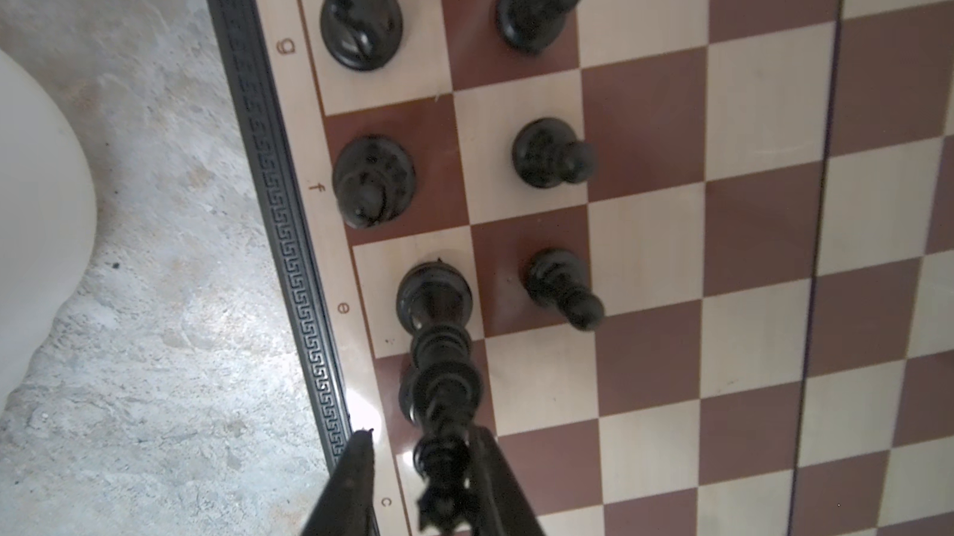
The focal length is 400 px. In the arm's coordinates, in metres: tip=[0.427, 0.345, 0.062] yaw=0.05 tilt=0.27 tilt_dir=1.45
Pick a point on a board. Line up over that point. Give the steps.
Board: pixel (777, 67)
Going straight down, the gripper lands at: (414, 455)
Offset right in the image ≈ 0.090 m
Offset up in the image ≈ 0.084 m
Image right, in the arm's axes = (cos(yaw), sin(yaw)) = (cos(0.05), sin(0.05)) = (0.999, 0.050)
Image up, in the arm's axes = (-sin(yaw), cos(yaw)) = (-0.050, 0.999)
Move = offset right × image right + offset up × image up = 0.090 × (0.999, 0.050) + 0.084 × (-0.050, 0.999) = (0.086, 0.088) m
Goal = tip + move = (0.427, 0.345) + (0.086, 0.088) = (0.513, 0.433) m
Length of the move = √(0.086² + 0.088²) = 0.123 m
Already lined up (within 0.02 m)? 0.123 ≥ 0.02, so no
